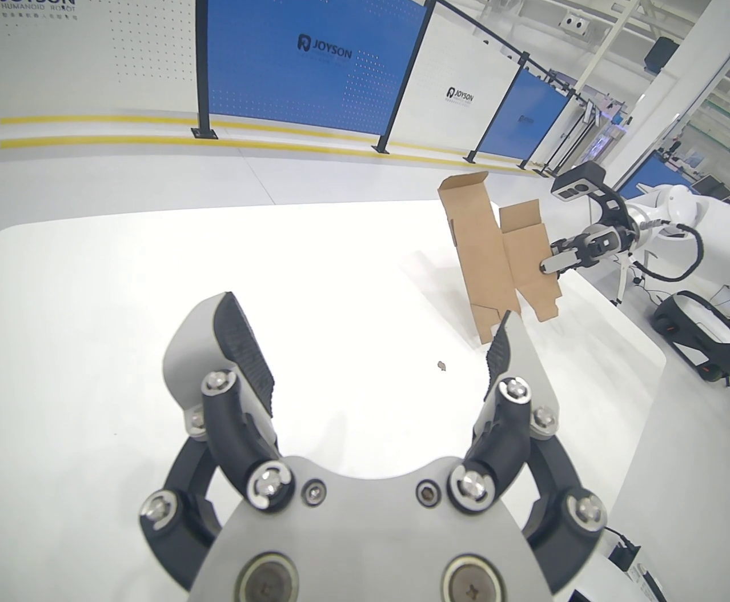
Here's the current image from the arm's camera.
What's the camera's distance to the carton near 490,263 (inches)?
Approx. 14.7 in
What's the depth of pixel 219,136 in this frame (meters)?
Approx. 1.726 m
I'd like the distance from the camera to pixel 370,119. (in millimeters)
Approx. 2225 mm
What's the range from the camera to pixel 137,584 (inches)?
Approx. 5.9 in
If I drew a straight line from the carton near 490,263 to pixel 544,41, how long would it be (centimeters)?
Approx. 590.2 cm
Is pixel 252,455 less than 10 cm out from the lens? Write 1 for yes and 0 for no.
1
